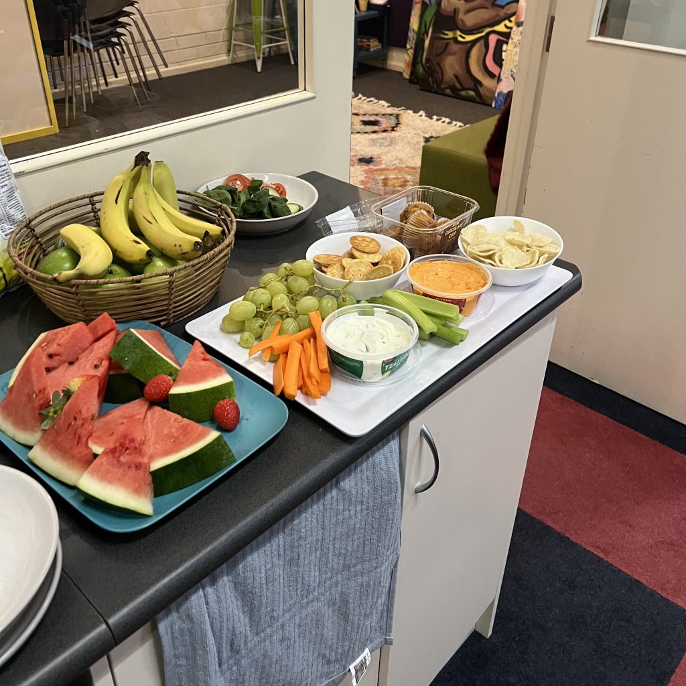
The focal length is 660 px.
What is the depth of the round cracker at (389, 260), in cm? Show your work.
Opposite edges: (378, 263), (404, 263)
Actual span ≈ 4.3 cm
Span in the image = 404 − 378 = 26 px
Depth = focal length × actual span ÷ span in the image = 660 × 4.3 ÷ 26 = 109.2 cm
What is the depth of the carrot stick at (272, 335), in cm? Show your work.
Opposite edges: (280, 321), (267, 361)
Actual span ≈ 5.9 cm
Span in the image = √((280 − 267)² + (361 − 321)²) = 42 px
Depth = focal length × actual span ÷ span in the image = 660 × 5.9 ÷ 42 = 92.7 cm
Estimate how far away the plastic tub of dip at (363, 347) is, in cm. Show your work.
Opposite edges: (321, 334), (418, 334)
Actual span ≈ 13.2 cm
Span in the image = 418 − 321 = 97 px
Depth = focal length × actual span ÷ span in the image = 660 × 13.2 ÷ 97 = 89.8 cm
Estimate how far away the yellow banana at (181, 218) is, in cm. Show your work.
Opposite edges: (156, 197), (222, 234)
Actual span ≈ 12.1 cm
Span in the image = √((222 − 156)² + (234 − 197)²) = 76 px
Depth = focal length × actual span ÷ span in the image = 660 × 12.1 ÷ 76 = 105.1 cm
